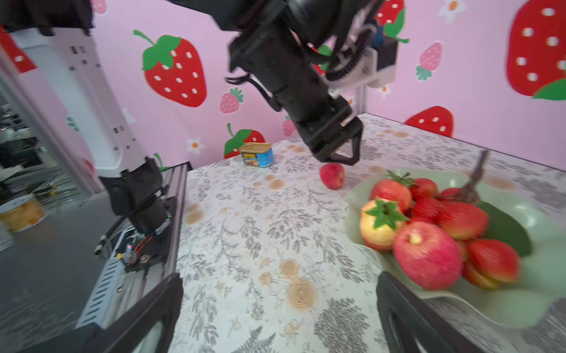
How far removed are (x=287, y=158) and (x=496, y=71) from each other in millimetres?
518

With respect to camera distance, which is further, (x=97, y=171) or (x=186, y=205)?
(x=186, y=205)

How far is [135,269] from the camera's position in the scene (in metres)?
0.350

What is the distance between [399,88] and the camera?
2.215 feet

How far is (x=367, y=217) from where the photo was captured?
0.804ft

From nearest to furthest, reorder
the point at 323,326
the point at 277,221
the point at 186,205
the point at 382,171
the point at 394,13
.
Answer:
the point at 323,326 < the point at 277,221 < the point at 382,171 < the point at 186,205 < the point at 394,13

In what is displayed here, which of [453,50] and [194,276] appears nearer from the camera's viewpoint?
[194,276]

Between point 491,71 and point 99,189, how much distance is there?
1117 millimetres

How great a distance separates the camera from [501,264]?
18.9cm

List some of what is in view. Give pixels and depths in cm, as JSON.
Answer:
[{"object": "green-capped strawberry", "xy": [379, 223], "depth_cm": 23.1}, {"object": "red-yellow apple", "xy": [427, 254], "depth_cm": 18.4}, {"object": "gold-and-blue tin", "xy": [256, 154], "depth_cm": 57.3}]

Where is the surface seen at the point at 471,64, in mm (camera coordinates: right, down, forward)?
(464, -243, 479)

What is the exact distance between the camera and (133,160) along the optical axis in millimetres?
337

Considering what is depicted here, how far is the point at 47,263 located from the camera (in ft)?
1.344

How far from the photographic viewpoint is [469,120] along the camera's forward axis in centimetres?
51.3

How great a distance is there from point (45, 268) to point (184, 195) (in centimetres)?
28.3

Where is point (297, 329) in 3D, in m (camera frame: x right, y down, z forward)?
(0.021, 0.179, 0.238)

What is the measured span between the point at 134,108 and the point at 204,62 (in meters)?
0.249

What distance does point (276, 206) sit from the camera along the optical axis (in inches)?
16.97
